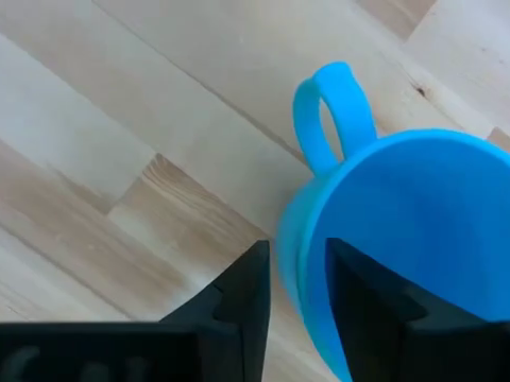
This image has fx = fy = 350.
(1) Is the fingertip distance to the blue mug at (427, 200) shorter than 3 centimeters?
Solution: No
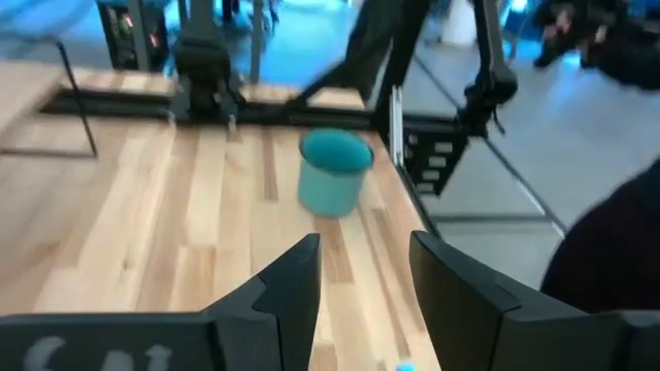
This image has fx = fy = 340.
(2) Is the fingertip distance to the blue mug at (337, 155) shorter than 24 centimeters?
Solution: No
